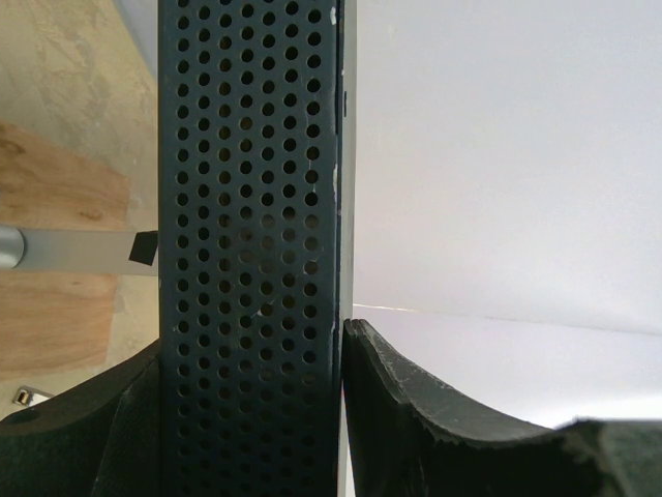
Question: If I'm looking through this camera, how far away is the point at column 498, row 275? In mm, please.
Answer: 924 millimetres

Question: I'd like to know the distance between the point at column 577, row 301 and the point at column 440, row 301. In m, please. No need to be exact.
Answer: 0.28 metres

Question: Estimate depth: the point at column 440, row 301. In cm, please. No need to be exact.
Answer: 105 centimetres

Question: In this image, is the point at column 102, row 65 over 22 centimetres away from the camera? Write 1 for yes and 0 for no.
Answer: 1

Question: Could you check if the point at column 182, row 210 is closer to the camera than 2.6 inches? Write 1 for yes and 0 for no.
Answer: 0

